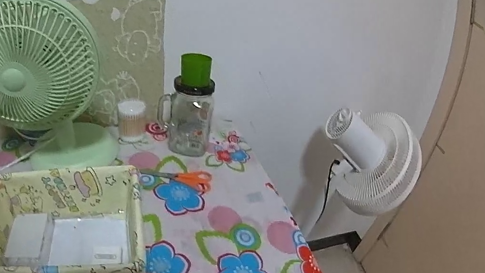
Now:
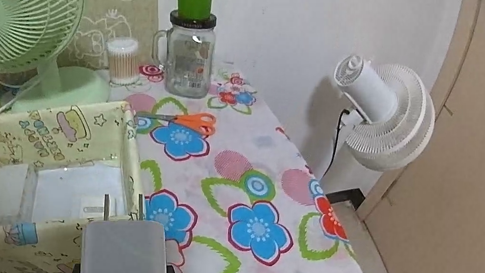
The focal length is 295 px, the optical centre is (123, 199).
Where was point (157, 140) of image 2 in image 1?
[159, 196]
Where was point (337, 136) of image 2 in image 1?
[328, 185]
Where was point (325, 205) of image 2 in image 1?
[306, 253]
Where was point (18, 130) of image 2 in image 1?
[40, 184]
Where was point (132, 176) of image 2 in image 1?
[136, 232]
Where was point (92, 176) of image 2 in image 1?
[102, 227]
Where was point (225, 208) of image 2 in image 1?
[215, 257]
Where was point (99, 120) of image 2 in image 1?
[110, 181]
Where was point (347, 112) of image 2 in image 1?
[338, 162]
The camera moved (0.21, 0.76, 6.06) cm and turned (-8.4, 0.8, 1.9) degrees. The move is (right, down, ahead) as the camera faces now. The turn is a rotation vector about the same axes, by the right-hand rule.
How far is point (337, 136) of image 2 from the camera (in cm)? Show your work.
Match in image 1: (328, 185)
Lens distortion: too large to triangulate
Estimated depth ≈ 55.9 cm
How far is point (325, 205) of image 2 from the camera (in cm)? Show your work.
Match in image 1: (306, 253)
Lens distortion: too large to triangulate
Estimated depth ≈ 32.4 cm
